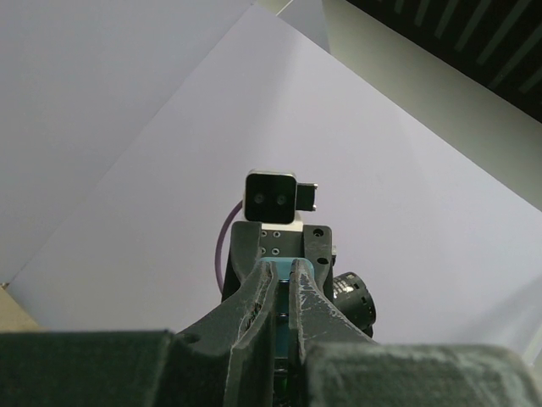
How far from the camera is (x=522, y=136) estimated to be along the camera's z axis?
2362 mm

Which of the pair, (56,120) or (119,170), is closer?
(56,120)

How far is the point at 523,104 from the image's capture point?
94.63 inches

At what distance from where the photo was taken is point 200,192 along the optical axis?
87.7 cm

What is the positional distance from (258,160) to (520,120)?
7.809ft

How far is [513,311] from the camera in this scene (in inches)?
29.62

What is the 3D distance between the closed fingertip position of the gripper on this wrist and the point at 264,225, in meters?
0.150

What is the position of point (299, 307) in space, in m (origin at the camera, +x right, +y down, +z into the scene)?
(0.007, 0.026, 0.092)

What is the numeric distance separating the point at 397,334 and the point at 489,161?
2.065m

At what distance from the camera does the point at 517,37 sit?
218.8cm

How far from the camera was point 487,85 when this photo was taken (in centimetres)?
247.4

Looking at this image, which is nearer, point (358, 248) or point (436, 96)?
point (358, 248)

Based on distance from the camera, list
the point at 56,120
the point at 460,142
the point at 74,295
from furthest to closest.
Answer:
the point at 460,142
the point at 74,295
the point at 56,120

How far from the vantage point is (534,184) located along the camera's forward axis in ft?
7.472

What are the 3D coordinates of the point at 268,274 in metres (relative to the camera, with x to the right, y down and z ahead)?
(0.000, 0.024, 0.122)

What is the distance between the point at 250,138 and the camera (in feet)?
2.918

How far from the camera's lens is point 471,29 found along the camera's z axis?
230.8cm

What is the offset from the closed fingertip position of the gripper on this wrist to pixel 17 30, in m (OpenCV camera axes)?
(-0.388, -0.287, 0.438)

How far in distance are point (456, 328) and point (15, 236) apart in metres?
0.980

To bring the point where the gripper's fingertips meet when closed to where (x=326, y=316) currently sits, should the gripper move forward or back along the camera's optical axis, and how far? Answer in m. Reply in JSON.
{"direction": "back", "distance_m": 0.062}

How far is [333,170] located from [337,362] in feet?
2.755

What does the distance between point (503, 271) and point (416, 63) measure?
220.7cm

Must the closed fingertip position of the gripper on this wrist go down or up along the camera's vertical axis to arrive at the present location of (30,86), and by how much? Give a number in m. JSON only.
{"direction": "up", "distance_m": 0.225}

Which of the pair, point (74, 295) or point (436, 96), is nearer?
point (74, 295)

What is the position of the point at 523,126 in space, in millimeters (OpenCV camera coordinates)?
(1763, -535, 2376)

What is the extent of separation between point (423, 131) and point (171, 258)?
665 millimetres

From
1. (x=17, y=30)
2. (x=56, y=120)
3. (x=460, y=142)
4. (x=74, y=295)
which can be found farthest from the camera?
(x=460, y=142)
